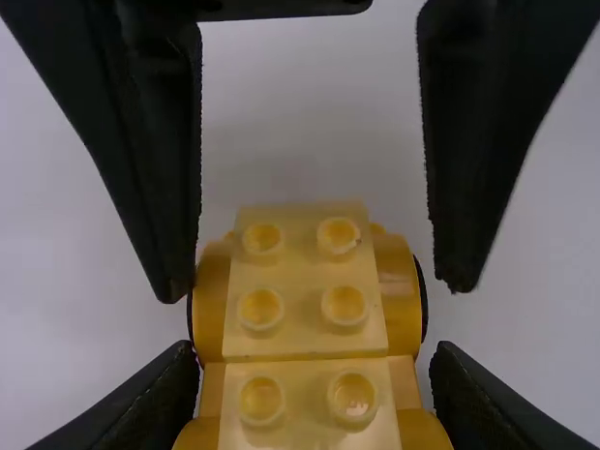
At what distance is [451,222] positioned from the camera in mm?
79

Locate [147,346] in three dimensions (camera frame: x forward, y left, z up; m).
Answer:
(0.116, 0.047, -0.037)

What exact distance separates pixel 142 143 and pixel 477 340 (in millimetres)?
105

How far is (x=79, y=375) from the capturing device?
0.112 m

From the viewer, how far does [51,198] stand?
0.516 ft

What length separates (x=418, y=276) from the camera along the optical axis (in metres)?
0.093

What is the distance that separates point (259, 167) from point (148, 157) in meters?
0.092

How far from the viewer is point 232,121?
182 millimetres

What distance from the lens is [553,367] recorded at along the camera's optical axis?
10.6 centimetres

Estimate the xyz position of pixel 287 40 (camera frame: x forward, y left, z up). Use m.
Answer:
(0.228, 0.007, 0.112)

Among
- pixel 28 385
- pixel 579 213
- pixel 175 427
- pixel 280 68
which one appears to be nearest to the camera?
pixel 175 427

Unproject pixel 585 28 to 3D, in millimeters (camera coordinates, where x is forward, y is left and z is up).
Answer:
(56, -43, 30)

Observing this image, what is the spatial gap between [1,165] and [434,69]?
188mm

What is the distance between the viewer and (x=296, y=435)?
0.064m

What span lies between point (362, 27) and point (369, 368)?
22.2 centimetres

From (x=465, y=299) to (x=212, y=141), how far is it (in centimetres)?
12.4

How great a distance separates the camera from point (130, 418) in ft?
0.197

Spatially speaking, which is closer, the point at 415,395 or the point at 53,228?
the point at 415,395

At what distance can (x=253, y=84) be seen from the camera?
0.657 feet

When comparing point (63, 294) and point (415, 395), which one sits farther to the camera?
point (63, 294)

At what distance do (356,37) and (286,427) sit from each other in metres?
0.222

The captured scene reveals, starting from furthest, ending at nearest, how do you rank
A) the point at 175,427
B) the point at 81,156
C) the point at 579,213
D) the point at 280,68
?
the point at 280,68 > the point at 81,156 > the point at 579,213 > the point at 175,427
